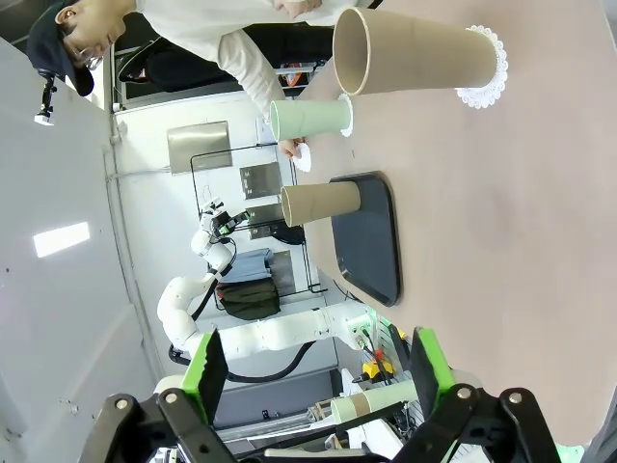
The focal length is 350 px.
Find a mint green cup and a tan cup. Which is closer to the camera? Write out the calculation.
Mint green cup: at (294, 120), depth ~ 66.9 cm
Tan cup: at (387, 52), depth ~ 25.5 cm
Comparison: 25.5 < 66.9
Answer: tan cup
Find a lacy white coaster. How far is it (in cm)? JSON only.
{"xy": [483, 96], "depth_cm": 33.5}
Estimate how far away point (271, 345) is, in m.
1.11
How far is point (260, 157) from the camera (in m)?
4.46
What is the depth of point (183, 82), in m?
2.29
